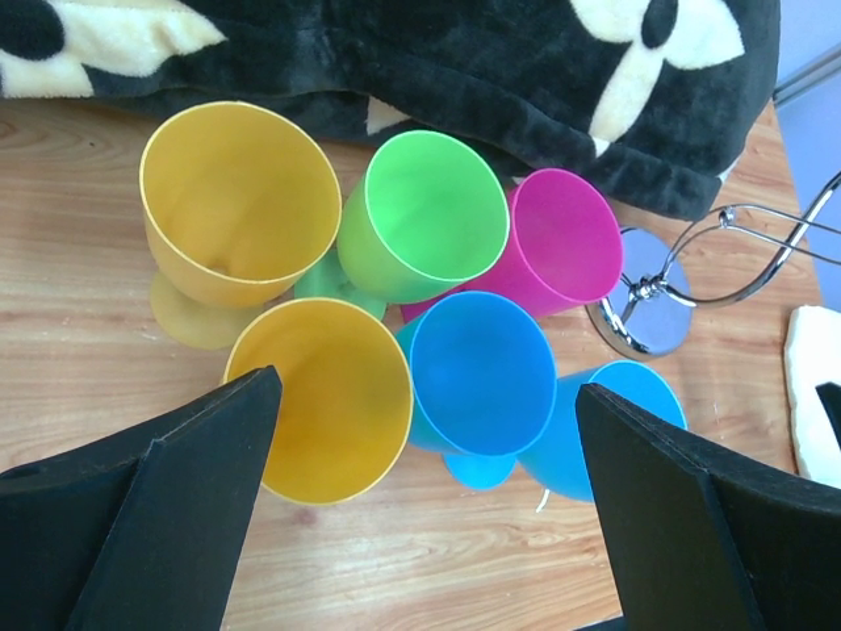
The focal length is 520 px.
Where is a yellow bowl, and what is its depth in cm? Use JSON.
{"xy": [346, 404], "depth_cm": 27.2}
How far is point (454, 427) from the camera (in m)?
0.306
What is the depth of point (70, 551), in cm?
6.4
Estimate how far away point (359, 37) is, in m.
0.294
